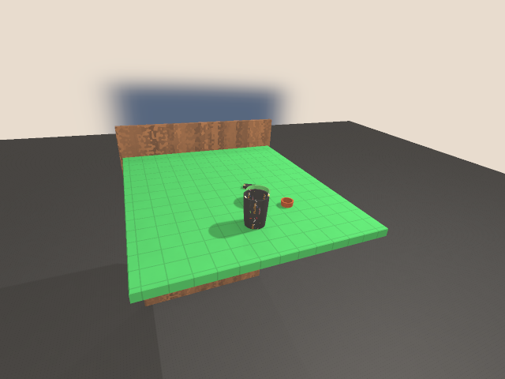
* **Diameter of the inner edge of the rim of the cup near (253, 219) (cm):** 6.6
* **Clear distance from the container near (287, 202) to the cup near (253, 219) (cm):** 11.0
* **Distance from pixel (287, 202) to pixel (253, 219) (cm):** 21.0
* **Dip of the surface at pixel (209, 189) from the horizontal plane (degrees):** 0
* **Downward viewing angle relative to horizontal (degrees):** 26
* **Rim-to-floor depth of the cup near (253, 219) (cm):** 9.0
